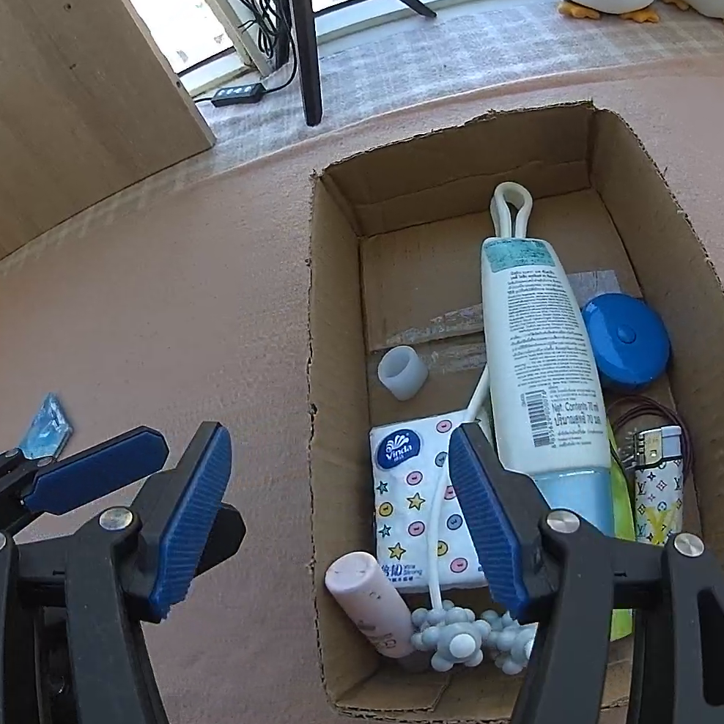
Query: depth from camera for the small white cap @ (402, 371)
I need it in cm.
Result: Somewhere near 20.3 centimeters.
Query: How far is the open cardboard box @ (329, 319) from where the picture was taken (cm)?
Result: Close to 21.0 centimeters.
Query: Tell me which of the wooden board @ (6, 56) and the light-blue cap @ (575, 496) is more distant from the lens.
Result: Probably the wooden board.
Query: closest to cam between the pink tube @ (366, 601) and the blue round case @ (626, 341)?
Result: Looks like the pink tube.
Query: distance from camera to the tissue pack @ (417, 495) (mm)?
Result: Looks like 169 millimeters.
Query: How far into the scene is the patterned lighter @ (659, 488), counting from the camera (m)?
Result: Somewhere near 0.141 meters.
